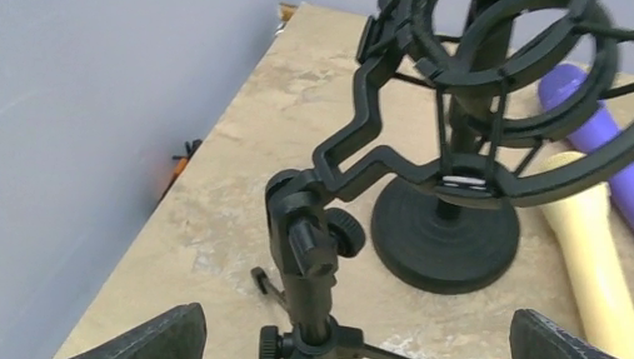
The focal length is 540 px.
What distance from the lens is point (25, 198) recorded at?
34.8 centimetres

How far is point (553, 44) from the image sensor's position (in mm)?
136

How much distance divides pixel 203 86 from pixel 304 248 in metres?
0.361

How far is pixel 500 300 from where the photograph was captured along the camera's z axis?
35.4 cm

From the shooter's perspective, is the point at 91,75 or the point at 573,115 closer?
the point at 573,115

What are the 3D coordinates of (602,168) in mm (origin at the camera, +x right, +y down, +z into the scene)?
(67, -3, 119)

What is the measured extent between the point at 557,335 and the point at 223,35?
0.459m

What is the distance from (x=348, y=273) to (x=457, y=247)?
0.079 metres

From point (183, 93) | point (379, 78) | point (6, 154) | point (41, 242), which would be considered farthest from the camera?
point (183, 93)

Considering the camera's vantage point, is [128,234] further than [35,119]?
Yes

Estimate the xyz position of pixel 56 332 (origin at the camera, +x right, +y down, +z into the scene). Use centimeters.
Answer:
(-17.9, 10.7, 39.0)

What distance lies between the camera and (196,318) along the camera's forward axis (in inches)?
5.66

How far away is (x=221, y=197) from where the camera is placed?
432mm

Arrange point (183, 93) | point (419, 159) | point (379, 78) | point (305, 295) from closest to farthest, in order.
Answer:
point (379, 78), point (305, 295), point (419, 159), point (183, 93)

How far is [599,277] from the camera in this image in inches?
12.71

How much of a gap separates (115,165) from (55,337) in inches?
5.01

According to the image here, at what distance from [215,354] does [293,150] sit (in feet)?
0.594

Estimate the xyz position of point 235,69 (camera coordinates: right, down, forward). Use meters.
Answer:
(-0.077, -0.106, 0.552)

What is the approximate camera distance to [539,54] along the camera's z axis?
13.5cm

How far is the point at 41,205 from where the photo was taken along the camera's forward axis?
0.360 m

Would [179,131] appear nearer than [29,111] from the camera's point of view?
No

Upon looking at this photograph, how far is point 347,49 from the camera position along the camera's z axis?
54.0 centimetres

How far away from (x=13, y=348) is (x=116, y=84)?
18.6cm
